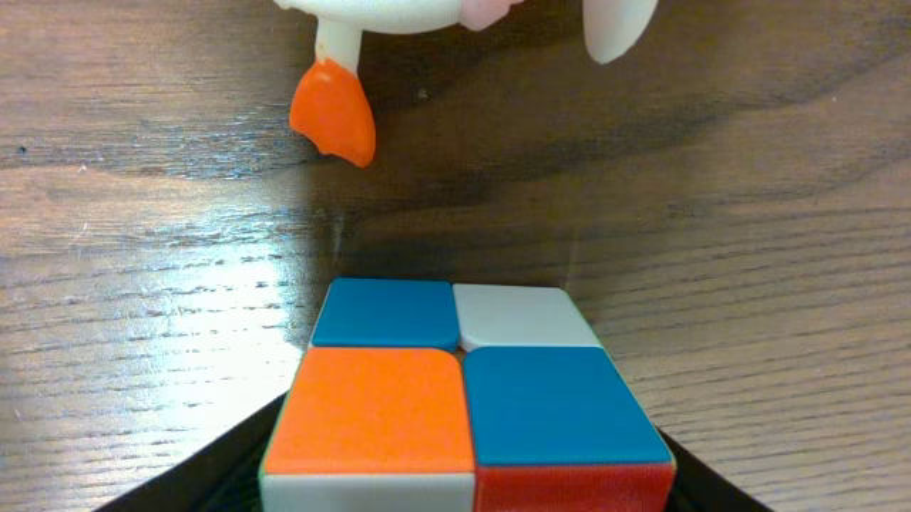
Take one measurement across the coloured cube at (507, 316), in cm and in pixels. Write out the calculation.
Actual span: about 2.4 cm
Endpoints: (458, 318), (579, 314)
Span in pixels = sqrt((579 - 458)^2 + (318 - 314)^2) = 121 px
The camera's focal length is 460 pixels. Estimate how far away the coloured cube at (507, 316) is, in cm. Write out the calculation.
Distance from the camera = focal length * actual span / span in pixels = 460 * 2.4 / 121 = 9.1 cm
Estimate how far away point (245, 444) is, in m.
0.069
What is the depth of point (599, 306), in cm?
10.4
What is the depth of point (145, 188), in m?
0.087
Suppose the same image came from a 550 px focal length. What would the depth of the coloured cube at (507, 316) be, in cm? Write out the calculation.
Distance from the camera = focal length * actual span / span in pixels = 550 * 2.4 / 121 = 10.9 cm
